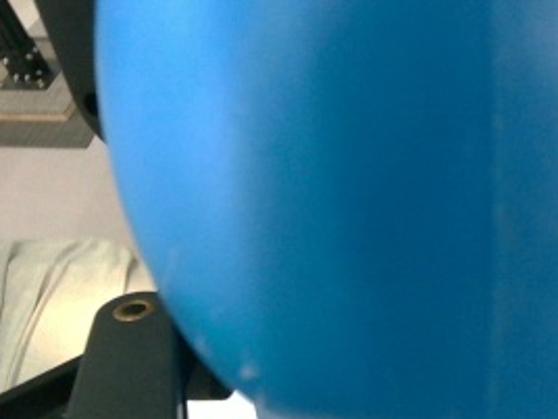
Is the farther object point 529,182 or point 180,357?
point 180,357

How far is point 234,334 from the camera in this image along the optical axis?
0.208 ft

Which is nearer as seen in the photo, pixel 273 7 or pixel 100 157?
pixel 273 7

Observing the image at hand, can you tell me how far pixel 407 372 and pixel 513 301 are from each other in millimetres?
16

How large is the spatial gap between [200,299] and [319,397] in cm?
2.1

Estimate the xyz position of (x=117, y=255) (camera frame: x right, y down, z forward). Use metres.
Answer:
(-0.161, 0.046, 0.473)

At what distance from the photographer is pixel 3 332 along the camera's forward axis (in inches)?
15.50

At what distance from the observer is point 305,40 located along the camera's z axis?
1.79 inches

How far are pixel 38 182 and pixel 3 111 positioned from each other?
15.45 inches

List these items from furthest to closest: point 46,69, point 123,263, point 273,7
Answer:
point 46,69
point 123,263
point 273,7

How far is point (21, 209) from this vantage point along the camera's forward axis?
4.232 feet

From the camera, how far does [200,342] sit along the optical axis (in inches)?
2.77

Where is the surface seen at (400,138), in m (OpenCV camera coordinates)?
(0.013, -0.007, 0.046)

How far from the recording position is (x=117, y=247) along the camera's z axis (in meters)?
0.496

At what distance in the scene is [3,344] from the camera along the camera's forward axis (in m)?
0.389

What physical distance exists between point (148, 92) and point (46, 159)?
152.8cm

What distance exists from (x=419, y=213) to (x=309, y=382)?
2.8 centimetres

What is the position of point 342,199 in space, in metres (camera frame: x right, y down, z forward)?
(0.007, -0.001, 0.050)

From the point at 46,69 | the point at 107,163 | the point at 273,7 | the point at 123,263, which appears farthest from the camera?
the point at 46,69

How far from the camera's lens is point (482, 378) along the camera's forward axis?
0.056 meters

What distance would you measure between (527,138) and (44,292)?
44.3cm

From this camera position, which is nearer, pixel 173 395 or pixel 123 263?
pixel 173 395

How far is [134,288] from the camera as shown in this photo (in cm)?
42.8
